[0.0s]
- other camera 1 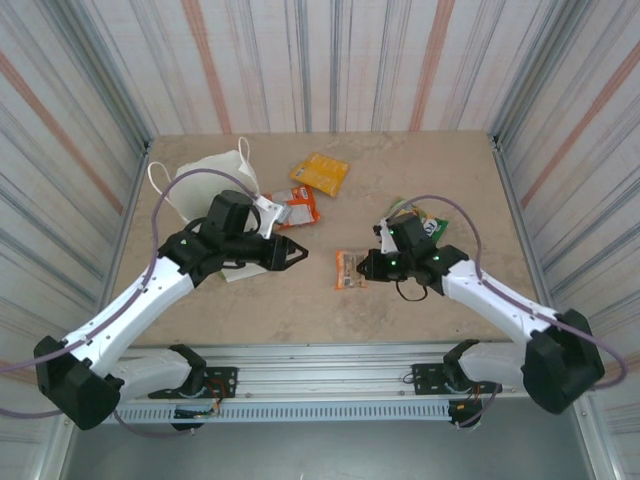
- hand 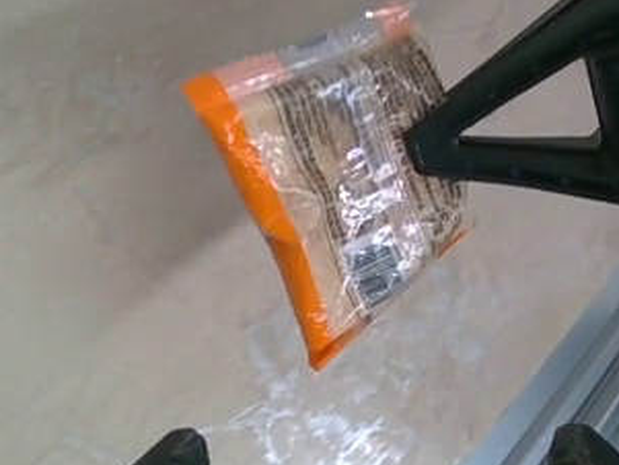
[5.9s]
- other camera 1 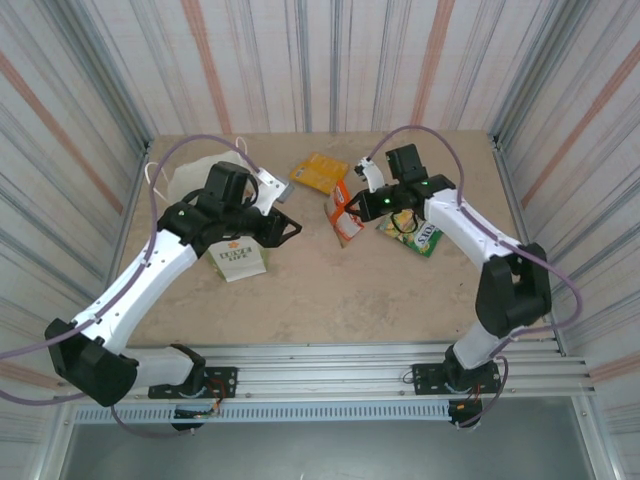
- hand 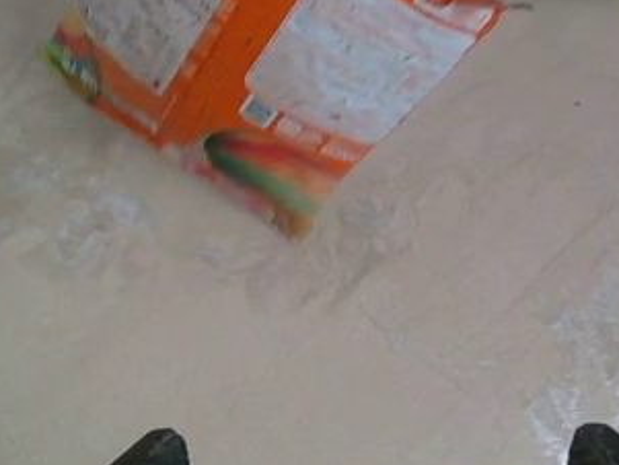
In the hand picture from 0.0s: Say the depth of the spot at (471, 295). around 397 mm
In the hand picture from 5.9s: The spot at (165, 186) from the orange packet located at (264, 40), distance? around 112 mm
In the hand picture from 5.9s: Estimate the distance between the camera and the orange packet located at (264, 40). around 272 mm
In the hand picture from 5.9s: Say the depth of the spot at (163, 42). around 296 mm
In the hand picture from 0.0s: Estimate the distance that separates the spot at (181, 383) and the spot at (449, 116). around 154 mm
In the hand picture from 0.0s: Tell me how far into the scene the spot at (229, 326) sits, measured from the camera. around 332 mm
